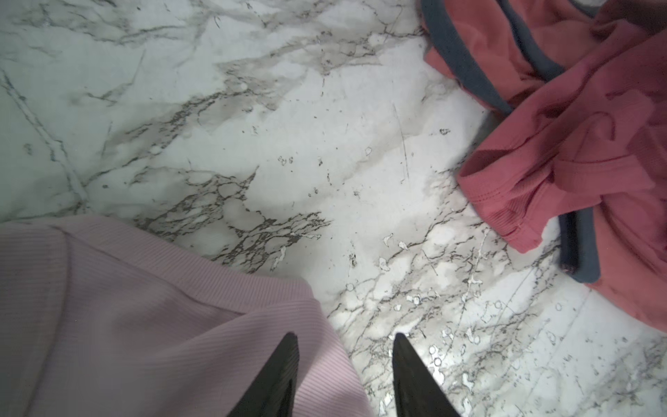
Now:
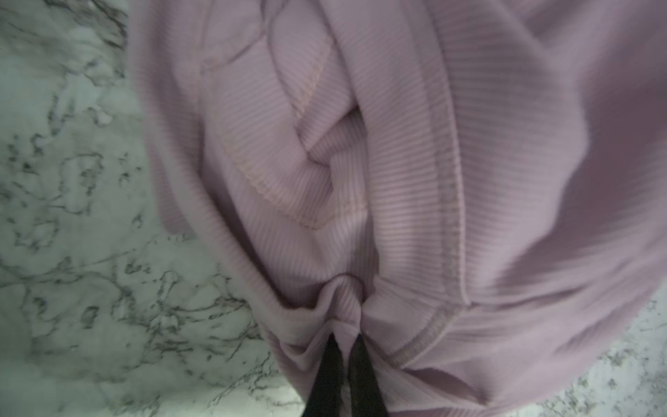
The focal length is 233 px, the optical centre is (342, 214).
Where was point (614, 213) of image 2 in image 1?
out of view
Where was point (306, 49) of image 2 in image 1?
out of view
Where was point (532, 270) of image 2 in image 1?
out of view
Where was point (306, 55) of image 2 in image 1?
out of view
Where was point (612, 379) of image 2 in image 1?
out of view
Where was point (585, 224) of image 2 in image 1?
out of view
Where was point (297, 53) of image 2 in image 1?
out of view
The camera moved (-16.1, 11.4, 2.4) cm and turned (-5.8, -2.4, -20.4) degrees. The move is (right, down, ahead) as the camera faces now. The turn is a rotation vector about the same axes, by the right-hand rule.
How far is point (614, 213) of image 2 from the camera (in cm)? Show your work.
Same point in image 1: out of view, so can't triangulate
Depth ≈ 5.6 cm
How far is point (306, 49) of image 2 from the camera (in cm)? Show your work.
Same point in image 1: out of view, so can't triangulate
Depth ≈ 6.9 cm
